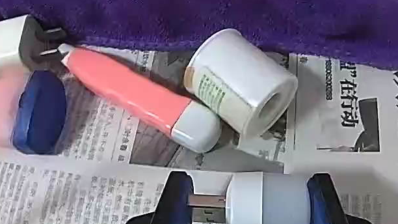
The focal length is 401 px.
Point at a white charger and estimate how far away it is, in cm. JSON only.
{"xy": [8, 50], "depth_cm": 15.4}
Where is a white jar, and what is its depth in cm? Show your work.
Position in the image: (242, 83)
Edge pixels: (199, 46), (279, 118)
Apparent size = √((279 − 199)² + (118 − 46)²) = 108 px
Real size ≈ 3.9 cm
Distance from the camera = focal length × real size ÷ apparent size = 401 × 3.9 ÷ 108 = 14.5 cm
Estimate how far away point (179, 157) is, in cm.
15.0
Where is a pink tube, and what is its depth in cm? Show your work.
Position in the image: (139, 96)
Edge pixels: (131, 115), (152, 80)
Apparent size = √((152 − 131)² + (115 − 80)²) = 41 px
Real size ≈ 1.6 cm
Distance from the camera = focal length × real size ÷ apparent size = 401 × 1.6 ÷ 41 = 15.6 cm
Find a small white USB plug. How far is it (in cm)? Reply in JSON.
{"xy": [265, 213], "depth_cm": 10.4}
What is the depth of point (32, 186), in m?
0.15
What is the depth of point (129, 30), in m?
0.17
